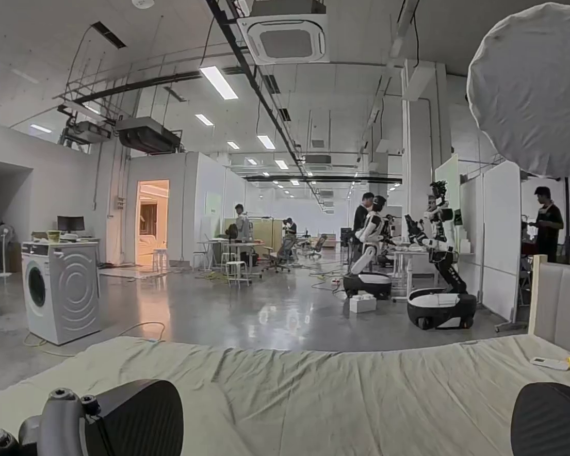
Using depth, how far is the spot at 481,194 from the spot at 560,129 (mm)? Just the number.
2706
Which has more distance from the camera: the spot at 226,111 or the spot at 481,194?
spot at 226,111
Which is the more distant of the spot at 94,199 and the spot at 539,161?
spot at 94,199
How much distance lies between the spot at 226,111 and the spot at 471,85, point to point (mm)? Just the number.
7905
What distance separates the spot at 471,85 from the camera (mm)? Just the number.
1032
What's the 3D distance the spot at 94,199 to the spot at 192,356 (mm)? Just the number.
7728
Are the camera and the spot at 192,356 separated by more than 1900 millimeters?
nope
